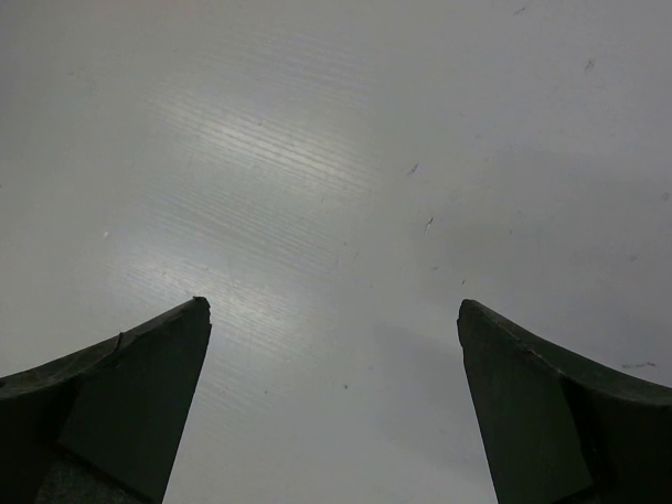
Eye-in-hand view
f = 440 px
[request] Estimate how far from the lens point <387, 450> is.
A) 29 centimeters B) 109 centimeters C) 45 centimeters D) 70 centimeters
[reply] A
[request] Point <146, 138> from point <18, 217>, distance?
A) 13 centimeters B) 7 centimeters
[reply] A
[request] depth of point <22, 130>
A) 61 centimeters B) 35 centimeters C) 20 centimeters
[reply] B
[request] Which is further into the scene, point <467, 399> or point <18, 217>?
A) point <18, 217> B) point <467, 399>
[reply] A
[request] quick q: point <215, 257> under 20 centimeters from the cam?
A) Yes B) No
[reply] B
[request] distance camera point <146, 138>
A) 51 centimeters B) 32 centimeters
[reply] B
